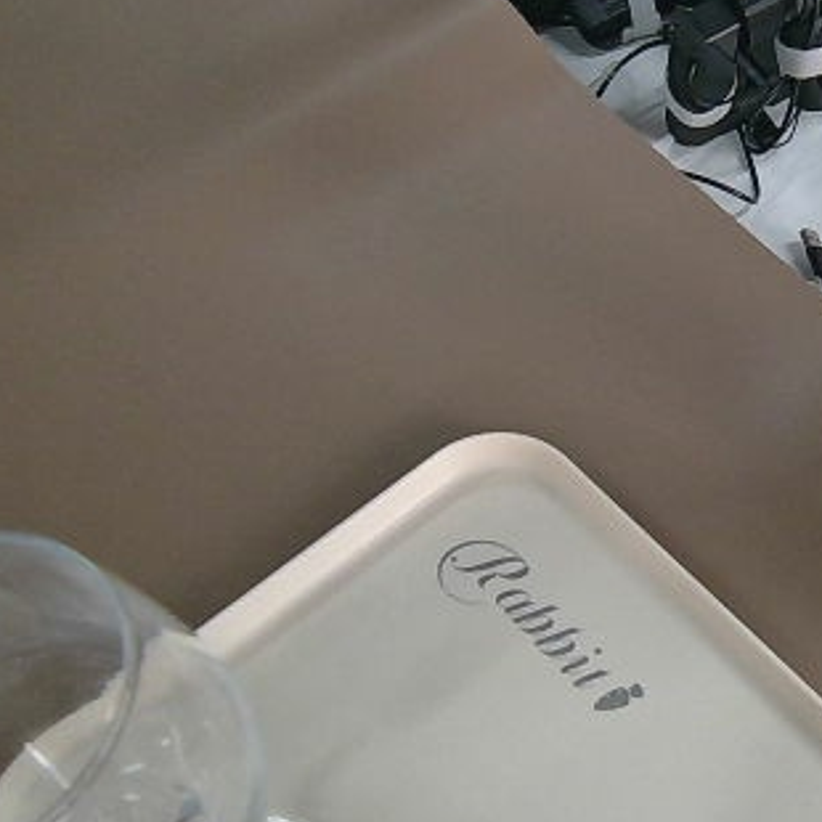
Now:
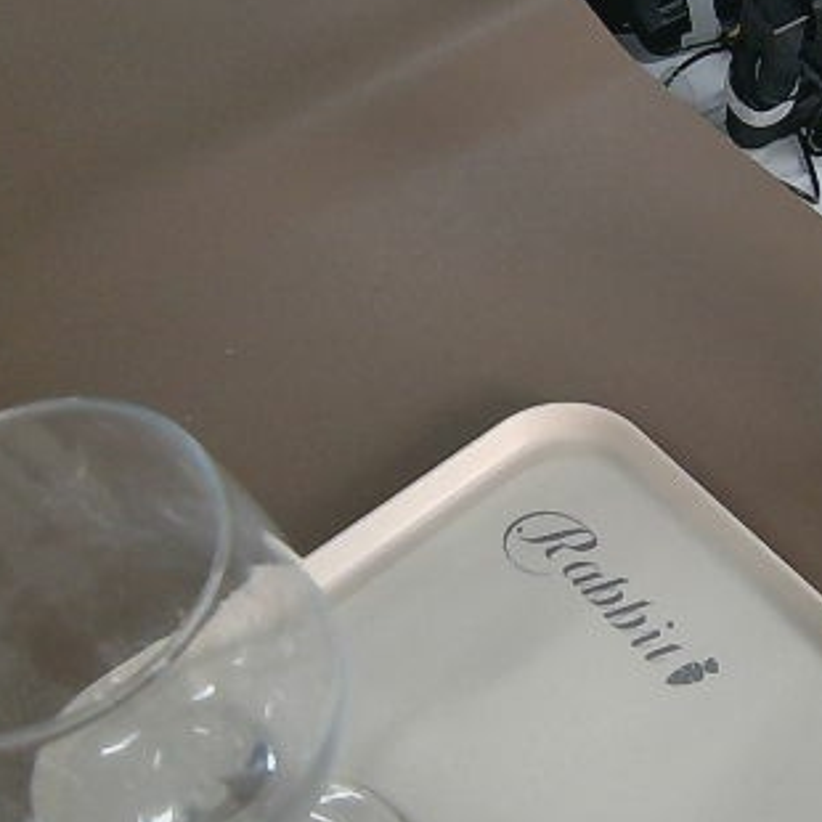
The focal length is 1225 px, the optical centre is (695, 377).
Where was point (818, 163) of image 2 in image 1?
[757, 160]
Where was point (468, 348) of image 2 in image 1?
[402, 376]
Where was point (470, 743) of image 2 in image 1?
[405, 773]
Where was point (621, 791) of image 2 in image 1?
[549, 816]
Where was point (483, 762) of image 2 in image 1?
[418, 790]
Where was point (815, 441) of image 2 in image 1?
[739, 465]
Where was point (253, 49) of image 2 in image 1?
[187, 66]
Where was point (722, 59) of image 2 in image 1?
[662, 55]
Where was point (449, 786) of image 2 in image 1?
[385, 814]
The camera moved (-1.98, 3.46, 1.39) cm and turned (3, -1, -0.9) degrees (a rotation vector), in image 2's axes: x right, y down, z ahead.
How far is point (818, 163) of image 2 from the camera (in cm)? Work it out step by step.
In image 1: (757, 160)
Lens distortion: small
With the camera's turn undone = (757, 160) rotated by (-3, 1, 0.9) degrees = (781, 227)
Disparity in y = 227 - 163 = 64 px
Pixels from centre = 227 - 377 = -150 px
Depth = (focal length * move down - pixels from centre * move ahead) / disparity = (1225 * 3.46 - (-150) * 1.39) / 64 = (4238.5 - (-208.5)) / 64 = 4447 / 64 = 69.5 cm
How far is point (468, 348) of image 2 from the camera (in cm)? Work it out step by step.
In image 1: (402, 376)
Lens distortion: small
With the camera's turn undone = (402, 376) rotated by (-3, 1, 0.9) degrees = (424, 436)
Disparity in y = 436 - 348 = 88 px
Pixels from centre = 436 - 377 = 59 px
Depth = (focal length * move down - pixels from centre * move ahead) / disparity = (1225 * 3.46 - 59 * 1.39) / 88 = (4238.5 - 82.01) / 88 = 4156.49 / 88 = 47.2 cm
